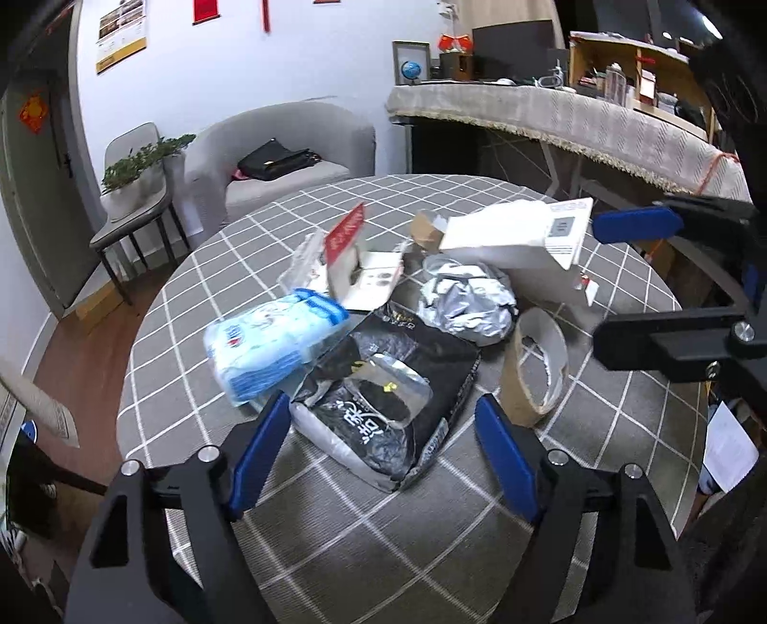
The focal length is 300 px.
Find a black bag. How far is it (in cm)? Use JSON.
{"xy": [398, 438], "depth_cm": 9.9}
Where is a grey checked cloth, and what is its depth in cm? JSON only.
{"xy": [334, 549], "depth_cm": 8.5}
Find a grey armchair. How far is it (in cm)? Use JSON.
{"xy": [326, 128], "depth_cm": 104.3}
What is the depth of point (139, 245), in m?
1.233
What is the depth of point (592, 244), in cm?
23.6
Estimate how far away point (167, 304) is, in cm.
20.2
